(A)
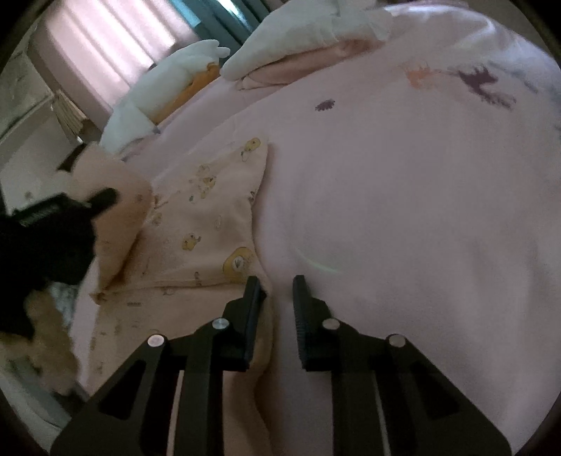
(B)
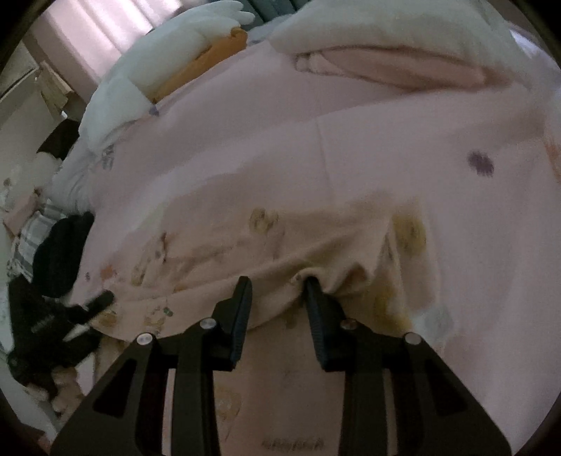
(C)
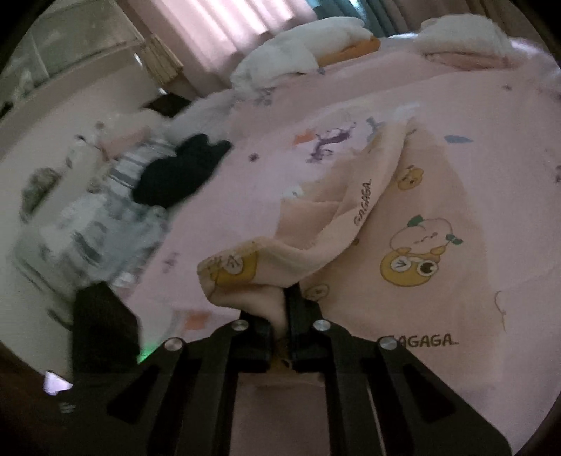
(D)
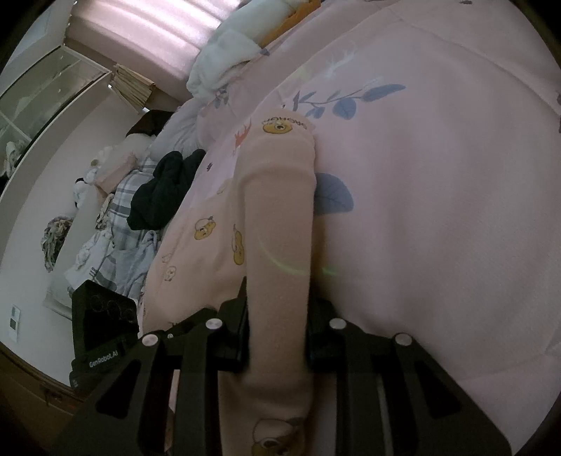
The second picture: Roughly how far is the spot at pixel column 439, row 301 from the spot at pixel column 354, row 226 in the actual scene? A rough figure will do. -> 0.07 meters
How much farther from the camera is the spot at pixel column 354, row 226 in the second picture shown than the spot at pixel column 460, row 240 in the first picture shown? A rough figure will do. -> 0.04 meters
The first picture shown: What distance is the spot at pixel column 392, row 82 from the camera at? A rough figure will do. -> 0.18 meters
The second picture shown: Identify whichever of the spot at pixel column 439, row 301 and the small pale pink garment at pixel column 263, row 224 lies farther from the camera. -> the small pale pink garment at pixel column 263, row 224
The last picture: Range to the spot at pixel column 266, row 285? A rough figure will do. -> 0.09 meters
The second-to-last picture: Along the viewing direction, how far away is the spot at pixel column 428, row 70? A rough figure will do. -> 0.31 meters
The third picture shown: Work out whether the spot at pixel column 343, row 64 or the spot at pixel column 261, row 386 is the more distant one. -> the spot at pixel column 343, row 64
